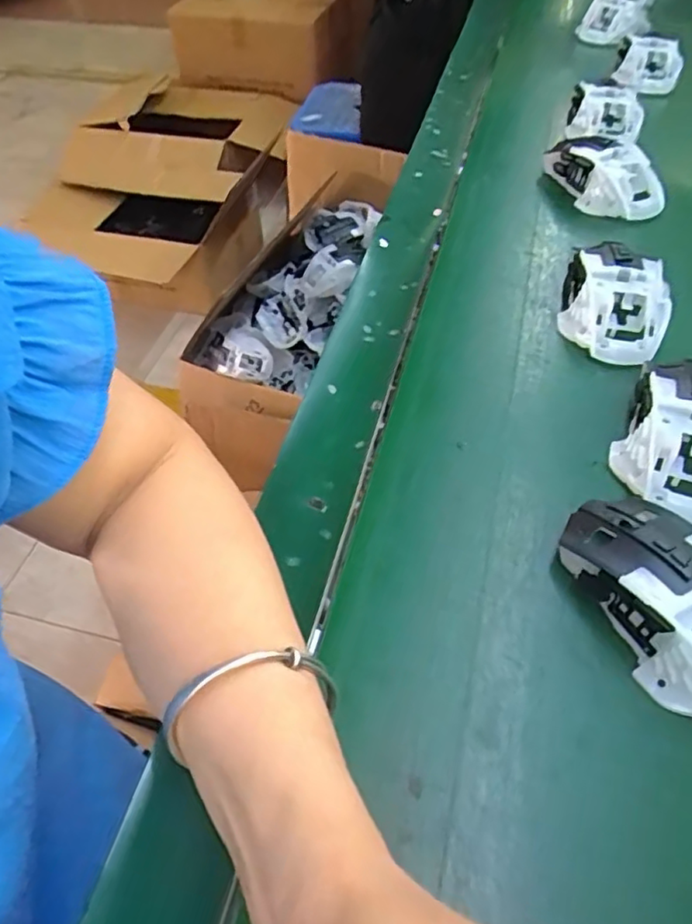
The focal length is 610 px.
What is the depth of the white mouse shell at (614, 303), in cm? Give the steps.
Edge pixels: (614, 242), (614, 366)
True size ≈ 8.1 cm
Size in pixels = 366 − 242 = 124 px
Distance from the camera = focal length × true size ÷ size in pixels = 610 × 8.1 ÷ 124 = 39.8 cm
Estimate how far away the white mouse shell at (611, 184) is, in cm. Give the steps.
Edge pixels: (543, 170), (662, 186)
True size ≈ 10.1 cm
Size in pixels = √((662 − 543)² + (186 − 170)²) = 120 px
Distance from the camera = focal length × true size ÷ size in pixels = 610 × 10.1 ÷ 120 = 51.3 cm
